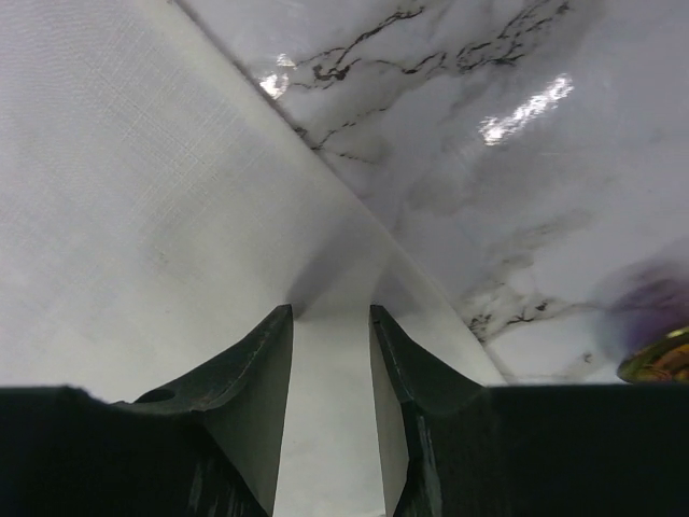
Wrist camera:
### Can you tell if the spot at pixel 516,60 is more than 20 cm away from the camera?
Nope.

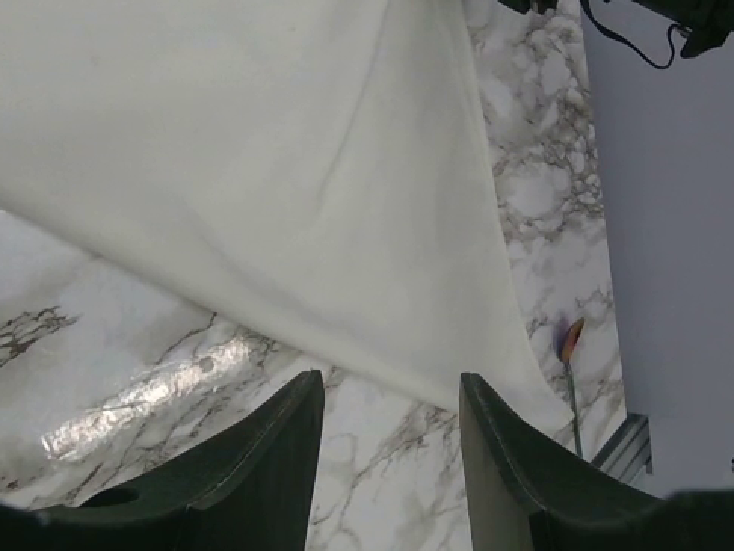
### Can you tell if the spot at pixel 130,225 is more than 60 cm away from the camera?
Nope.

